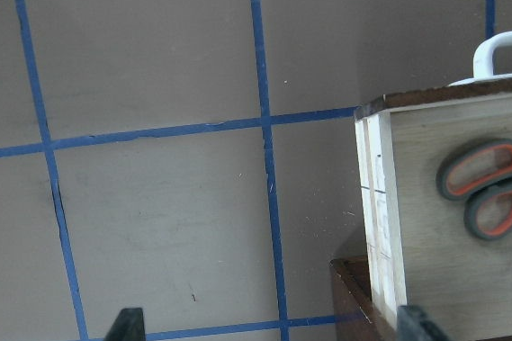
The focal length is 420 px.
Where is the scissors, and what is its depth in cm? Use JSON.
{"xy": [483, 175], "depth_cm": 33.8}
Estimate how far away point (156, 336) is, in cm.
49.7
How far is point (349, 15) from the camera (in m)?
0.429
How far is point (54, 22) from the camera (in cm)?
43.0
